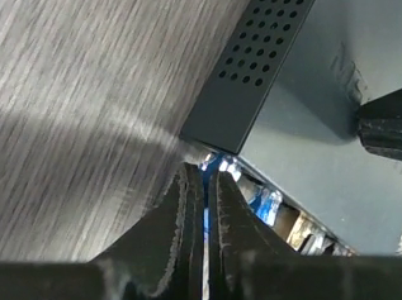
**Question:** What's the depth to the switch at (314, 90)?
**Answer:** In camera coordinates, the switch at (314, 90) has a depth of 0.164 metres.

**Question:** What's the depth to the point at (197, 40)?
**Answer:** In camera coordinates, the point at (197, 40) has a depth of 0.154 metres.

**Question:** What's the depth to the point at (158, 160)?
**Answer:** In camera coordinates, the point at (158, 160) has a depth of 0.156 metres.

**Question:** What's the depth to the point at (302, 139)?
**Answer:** In camera coordinates, the point at (302, 139) has a depth of 0.166 metres.

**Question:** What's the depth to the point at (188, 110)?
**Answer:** In camera coordinates, the point at (188, 110) has a depth of 0.160 metres.

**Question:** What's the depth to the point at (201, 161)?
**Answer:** In camera coordinates, the point at (201, 161) has a depth of 0.170 metres.

